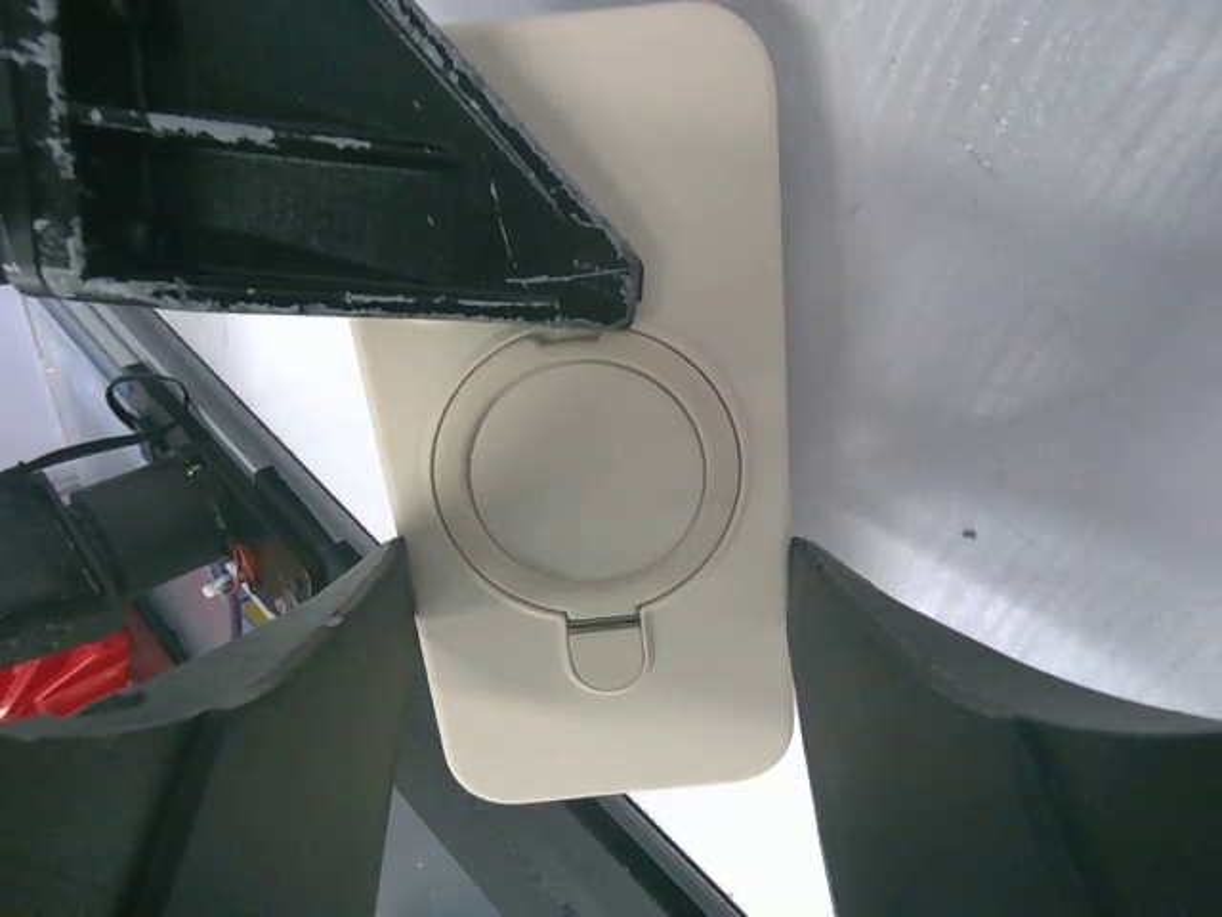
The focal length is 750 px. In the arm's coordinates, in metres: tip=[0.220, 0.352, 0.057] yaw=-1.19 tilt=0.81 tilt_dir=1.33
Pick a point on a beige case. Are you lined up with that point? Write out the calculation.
Beige case: at (587, 486)
Spot straight below the gripper: (606, 556)
Error right in the picture ~ 0.003 m
Error up in the picture ~ 0.020 m
Picture right, in the arm's axes = (cos(yaw), sin(yaw)) = (cos(-1.19), sin(-1.19)) = (0.372, -0.928)
Picture up, in the arm's axes = (-sin(yaw), cos(yaw)) = (0.928, 0.372)
Move = error right * picture right + error up * picture up = 0.003 * (0.372, -0.928) + 0.020 * (0.928, 0.372) = (0.020, 0.005) m
Target = tip + move = (0.220, 0.352) + (0.020, 0.005) = (0.240, 0.357) m
Distance to move = sqrt(0.020**2 + 0.005**2) = 0.021 m
Lined up (within 0.02 m)? 0.021 >= 0.02, so no
